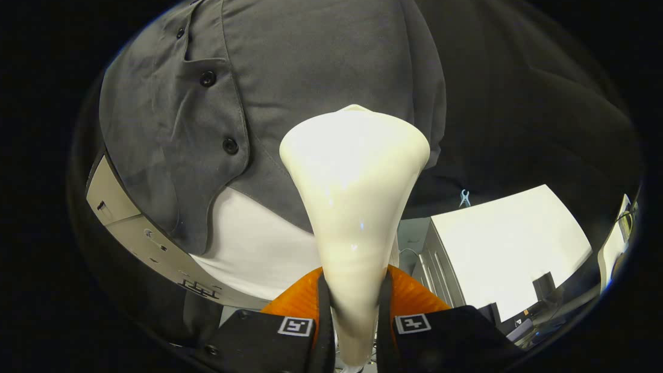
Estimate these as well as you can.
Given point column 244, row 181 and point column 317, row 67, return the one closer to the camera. point column 317, row 67
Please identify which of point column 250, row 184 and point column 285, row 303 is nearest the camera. point column 285, row 303
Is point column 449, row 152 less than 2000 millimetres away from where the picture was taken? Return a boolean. true
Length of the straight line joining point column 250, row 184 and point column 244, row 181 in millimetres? approximately 8 millimetres
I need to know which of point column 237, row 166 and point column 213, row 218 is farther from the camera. point column 213, row 218
